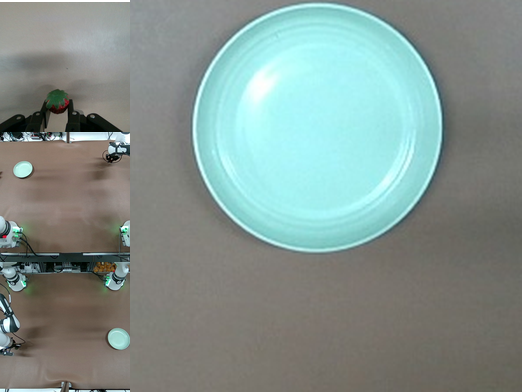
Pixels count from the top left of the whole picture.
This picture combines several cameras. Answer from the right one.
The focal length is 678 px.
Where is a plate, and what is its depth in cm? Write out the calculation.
Pixel: (317, 126)
Opposite edges: (193, 128), (444, 128)
Apparent span = 444 - 193 = 251 px
True span ≈ 20.0 cm
Depth = focal length * true span / apparent span = 678 * 20.0 / 251 = 54.0 cm
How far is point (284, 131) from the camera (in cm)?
55.7
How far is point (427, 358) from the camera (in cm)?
59.0
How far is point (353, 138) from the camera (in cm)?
55.6
